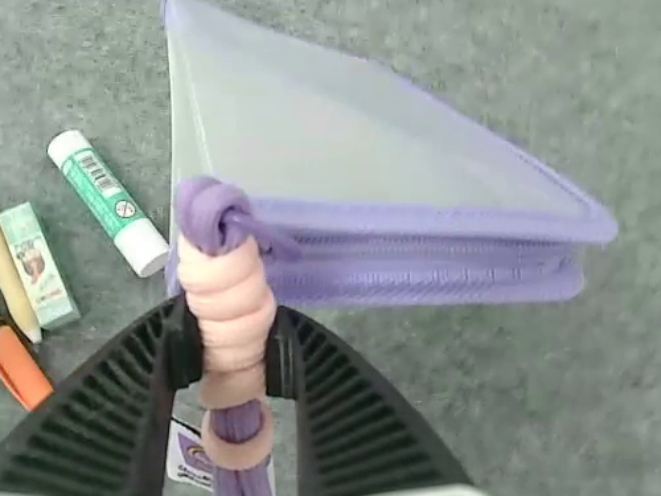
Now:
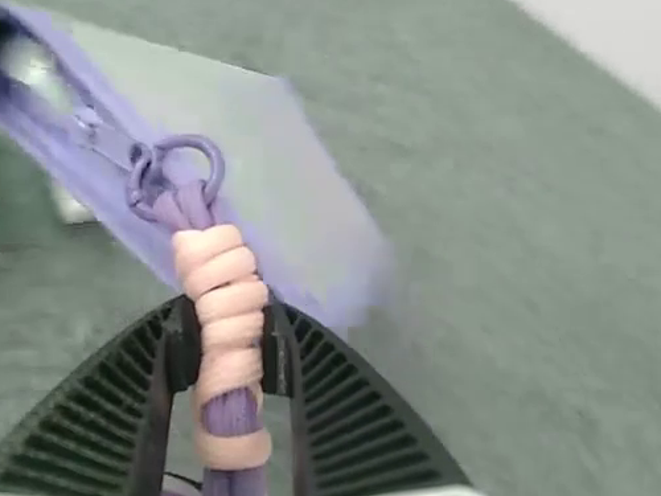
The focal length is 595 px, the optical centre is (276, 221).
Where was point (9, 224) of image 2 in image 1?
[94, 300]
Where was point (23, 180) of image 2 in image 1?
[91, 252]
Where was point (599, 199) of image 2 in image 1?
out of view
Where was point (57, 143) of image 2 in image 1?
moved
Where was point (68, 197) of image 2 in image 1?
[134, 255]
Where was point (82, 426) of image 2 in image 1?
on the gripper
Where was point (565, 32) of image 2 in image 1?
out of view
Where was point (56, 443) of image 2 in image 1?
on the gripper
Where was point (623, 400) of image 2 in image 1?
out of view
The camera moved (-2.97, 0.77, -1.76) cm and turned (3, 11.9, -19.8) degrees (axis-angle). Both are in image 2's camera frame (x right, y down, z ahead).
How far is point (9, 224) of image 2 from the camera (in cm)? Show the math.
Same point in image 1: (94, 300)
Lens distortion: small
With the camera's turn undone = (94, 300) rotated by (-3, -11.9, 19.8) degrees = (-76, 245)
Shift in x = -76 - 9 = -85 px
Pixels from centre = -76 - 276 = -352 px
Depth = (focal length × move right - pixels from centre × move ahead) / shift = (595 × (-2.97) - (-352) × (-1.76)) / (-85) = (-1767.15 - 619.52) / (-85) = -2386.67 / (-85) = 28.1 cm
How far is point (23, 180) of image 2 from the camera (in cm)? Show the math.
Same point in image 1: (91, 252)
Lens distortion: small
With the camera's turn undone = (91, 252) rotated by (-3, -11.9, 19.8) degrees = (-59, 194)
Shift in x = -59 - 23 = -82 px
Pixels from centre = -59 - 276 = -335 px
Depth = (focal length × move right - pixels from centre × move ahead) / shift = (595 × (-2.97) - (-335) × (-1.76)) / (-82) = (-1767.15 - 589.6) / (-82) = -2356.75 / (-82) = 28.7 cm
